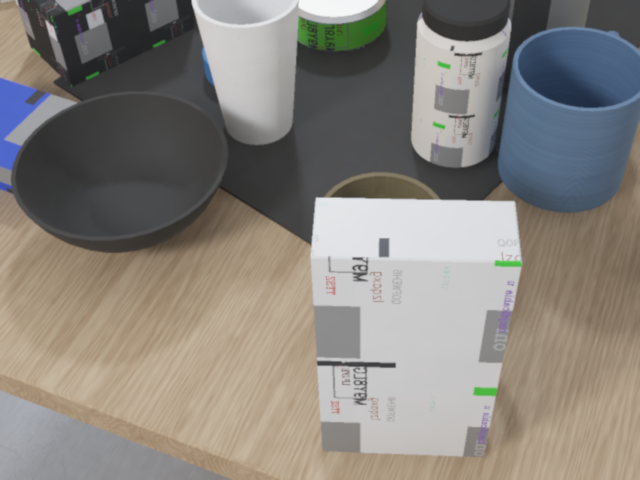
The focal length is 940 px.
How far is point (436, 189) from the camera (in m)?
0.661
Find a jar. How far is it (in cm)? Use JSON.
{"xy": [459, 79], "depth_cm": 60.8}
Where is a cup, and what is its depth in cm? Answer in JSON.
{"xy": [252, 63], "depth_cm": 63.2}
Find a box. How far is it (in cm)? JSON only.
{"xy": [411, 321], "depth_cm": 43.4}
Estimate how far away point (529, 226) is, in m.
0.638
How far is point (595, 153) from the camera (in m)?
0.601
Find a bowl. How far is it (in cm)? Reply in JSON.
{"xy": [120, 170], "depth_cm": 67.7}
